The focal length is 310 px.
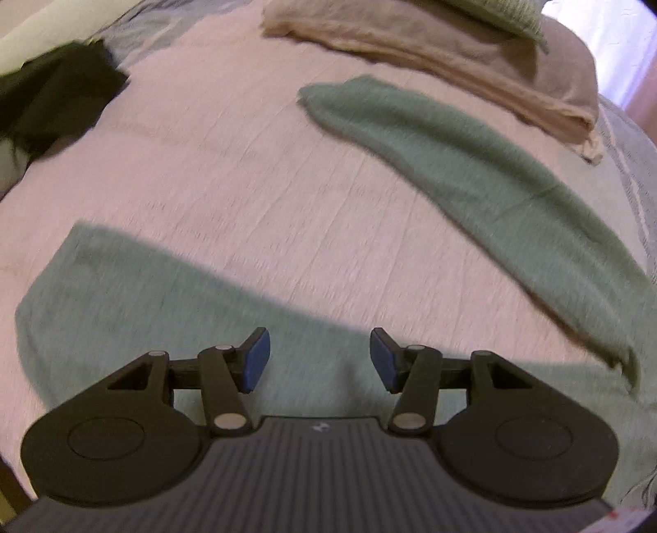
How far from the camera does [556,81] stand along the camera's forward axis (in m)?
0.338

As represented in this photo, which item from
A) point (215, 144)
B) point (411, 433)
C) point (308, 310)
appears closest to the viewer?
point (411, 433)

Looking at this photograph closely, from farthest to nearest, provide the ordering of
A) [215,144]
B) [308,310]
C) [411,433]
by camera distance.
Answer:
[215,144]
[308,310]
[411,433]

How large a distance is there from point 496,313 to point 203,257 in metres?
0.272

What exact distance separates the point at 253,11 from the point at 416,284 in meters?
0.772

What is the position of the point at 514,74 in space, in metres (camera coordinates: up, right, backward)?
(0.327, 0.319, -0.363)

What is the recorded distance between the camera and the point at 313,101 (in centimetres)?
35.1

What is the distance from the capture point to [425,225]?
0.292 m

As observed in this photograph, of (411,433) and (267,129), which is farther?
(267,129)

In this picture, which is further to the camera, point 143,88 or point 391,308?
point 143,88

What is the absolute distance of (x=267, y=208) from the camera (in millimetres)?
291

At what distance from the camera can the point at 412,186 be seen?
0.316 m

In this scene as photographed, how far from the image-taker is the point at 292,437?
58mm

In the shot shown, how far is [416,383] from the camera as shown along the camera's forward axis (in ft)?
0.261

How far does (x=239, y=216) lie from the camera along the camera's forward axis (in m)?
0.284

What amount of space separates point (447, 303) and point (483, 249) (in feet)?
0.255

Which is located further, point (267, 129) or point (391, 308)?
point (267, 129)

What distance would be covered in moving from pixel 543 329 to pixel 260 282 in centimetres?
27.3

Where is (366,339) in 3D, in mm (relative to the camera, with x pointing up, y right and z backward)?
(-55, 30, -224)

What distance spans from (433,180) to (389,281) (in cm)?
13.2

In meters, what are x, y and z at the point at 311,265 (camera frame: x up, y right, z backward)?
(0.002, -0.013, -0.264)

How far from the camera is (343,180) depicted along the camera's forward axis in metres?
0.315

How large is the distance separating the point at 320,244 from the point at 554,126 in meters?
0.478
